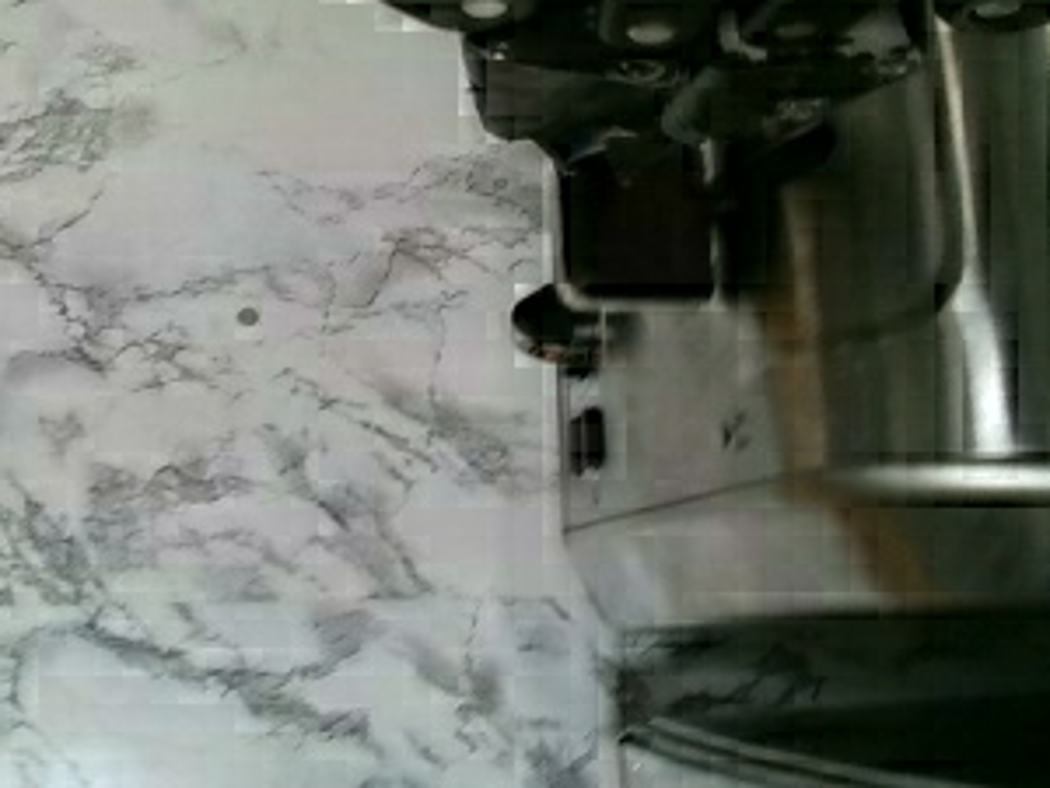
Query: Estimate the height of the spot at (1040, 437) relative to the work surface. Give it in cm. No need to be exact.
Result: about 18 cm
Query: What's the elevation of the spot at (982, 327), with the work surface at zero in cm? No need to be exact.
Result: about 17 cm
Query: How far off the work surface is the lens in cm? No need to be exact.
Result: about 32 cm
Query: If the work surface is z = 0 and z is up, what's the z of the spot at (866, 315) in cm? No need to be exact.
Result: about 16 cm
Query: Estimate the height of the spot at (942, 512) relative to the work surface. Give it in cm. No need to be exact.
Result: about 17 cm
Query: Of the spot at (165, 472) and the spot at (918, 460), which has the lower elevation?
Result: the spot at (165, 472)
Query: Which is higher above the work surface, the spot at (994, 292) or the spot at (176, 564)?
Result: the spot at (994, 292)
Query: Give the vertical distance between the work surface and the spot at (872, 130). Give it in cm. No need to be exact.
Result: about 17 cm
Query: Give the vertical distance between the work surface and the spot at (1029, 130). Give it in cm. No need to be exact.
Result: about 18 cm
